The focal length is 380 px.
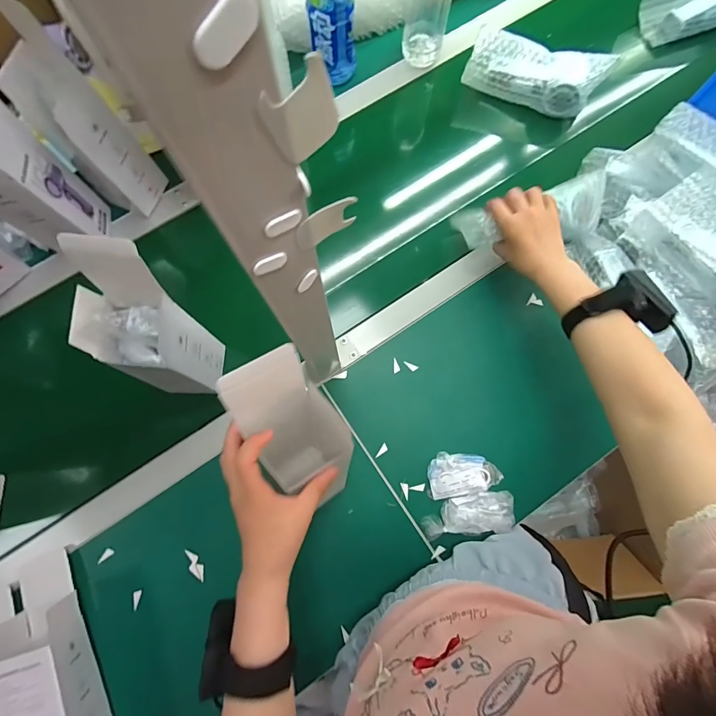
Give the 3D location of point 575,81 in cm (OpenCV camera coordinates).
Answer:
(32.9, -41.8, 57.3)

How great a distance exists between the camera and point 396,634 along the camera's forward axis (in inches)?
13.38

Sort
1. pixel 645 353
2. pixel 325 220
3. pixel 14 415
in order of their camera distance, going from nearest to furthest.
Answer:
pixel 325 220 → pixel 645 353 → pixel 14 415

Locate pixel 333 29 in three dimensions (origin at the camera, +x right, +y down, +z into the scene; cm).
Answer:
(-3.5, -47.2, 54.5)

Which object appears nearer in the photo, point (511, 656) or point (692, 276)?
point (511, 656)

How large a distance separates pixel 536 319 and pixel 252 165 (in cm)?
52.4

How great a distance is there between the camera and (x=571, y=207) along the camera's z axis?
0.508 meters

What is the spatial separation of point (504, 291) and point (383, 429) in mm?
281

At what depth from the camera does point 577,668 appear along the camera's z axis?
7.20 inches

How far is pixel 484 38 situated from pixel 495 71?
46mm

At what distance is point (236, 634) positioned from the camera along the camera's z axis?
0.318 metres

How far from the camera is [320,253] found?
47.15 inches

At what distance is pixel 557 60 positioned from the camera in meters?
0.568

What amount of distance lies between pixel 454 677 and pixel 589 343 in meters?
0.324

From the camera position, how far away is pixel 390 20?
2.094ft

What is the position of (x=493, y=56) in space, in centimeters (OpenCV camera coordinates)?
(20.5, -45.6, 57.4)

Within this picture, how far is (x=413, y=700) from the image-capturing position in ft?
0.731

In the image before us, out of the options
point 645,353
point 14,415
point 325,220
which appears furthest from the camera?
point 14,415

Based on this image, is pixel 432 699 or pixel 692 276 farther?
pixel 692 276

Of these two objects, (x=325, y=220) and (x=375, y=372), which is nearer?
(x=325, y=220)

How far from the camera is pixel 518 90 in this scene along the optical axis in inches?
23.75

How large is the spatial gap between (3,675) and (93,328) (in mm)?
382

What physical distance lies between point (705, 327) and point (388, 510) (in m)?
0.473
